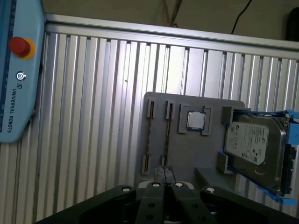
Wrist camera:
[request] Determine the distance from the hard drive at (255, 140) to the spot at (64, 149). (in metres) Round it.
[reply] 0.34 m
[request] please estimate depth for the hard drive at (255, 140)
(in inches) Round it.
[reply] 11 in
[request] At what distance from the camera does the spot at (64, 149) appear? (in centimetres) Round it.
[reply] 37 cm
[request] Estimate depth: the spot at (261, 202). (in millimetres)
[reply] 393 mm
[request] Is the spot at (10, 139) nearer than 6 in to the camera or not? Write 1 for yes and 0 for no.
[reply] 0
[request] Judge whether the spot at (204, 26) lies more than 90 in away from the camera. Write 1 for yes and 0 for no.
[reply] 0
